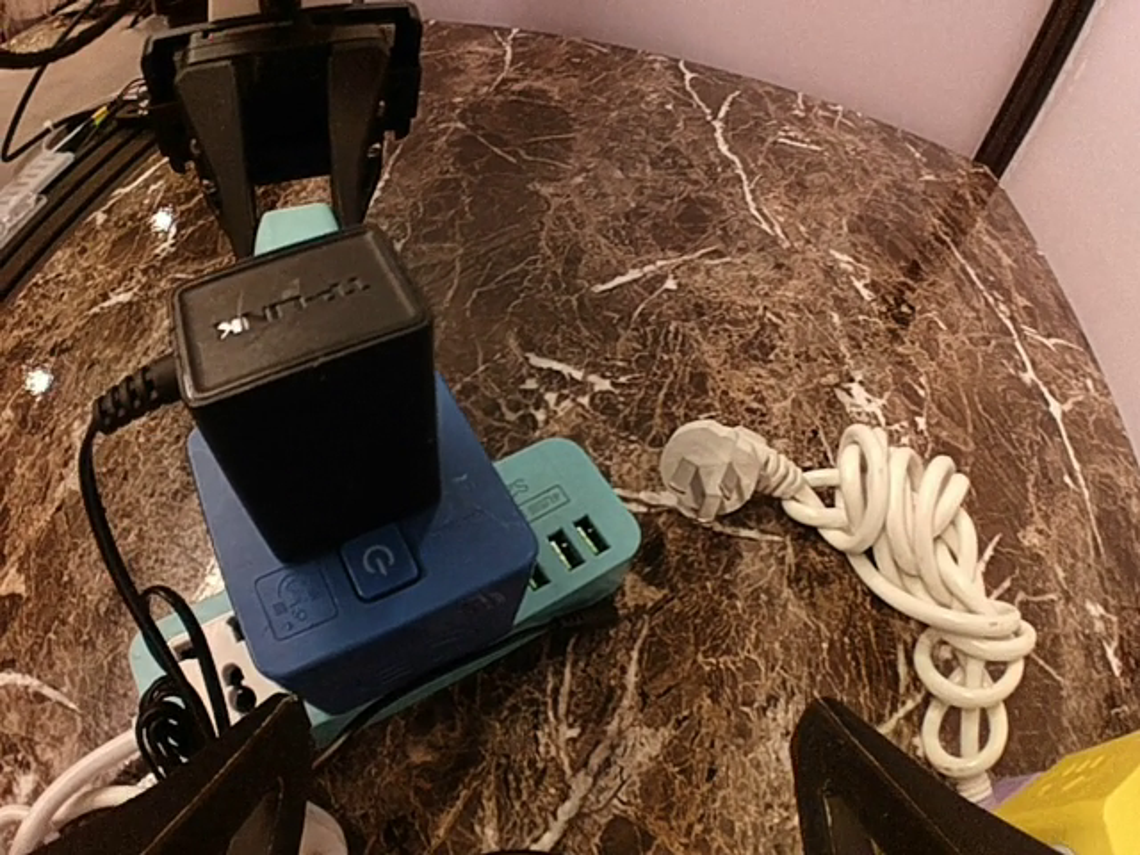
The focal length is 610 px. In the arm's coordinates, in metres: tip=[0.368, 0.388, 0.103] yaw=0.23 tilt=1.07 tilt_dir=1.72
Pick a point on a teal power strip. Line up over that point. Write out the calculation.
Teal power strip: at (588, 533)
Where the gripper would land: (516, 770)
Offset right in the picture ≈ 0.018 m
Offset up in the picture ≈ 0.070 m
Picture right, in the arm's axes = (cos(yaw), sin(yaw)) = (cos(0.23), sin(0.23)) = (0.974, 0.228)
Picture up, in the arm's axes = (-sin(yaw), cos(yaw)) = (-0.228, 0.974)
Move = offset right × picture right + offset up × picture up = 0.018 × (0.974, 0.228) + 0.070 × (-0.228, 0.974) = (0.002, 0.072) m
Target = tip + move = (0.368, 0.388) + (0.002, 0.072) = (0.370, 0.460) m
Length of the move = √(0.002² + 0.072²) = 0.072 m
Lined up before moving (within 0.02 m)? 0.072 ≥ 0.02, so no
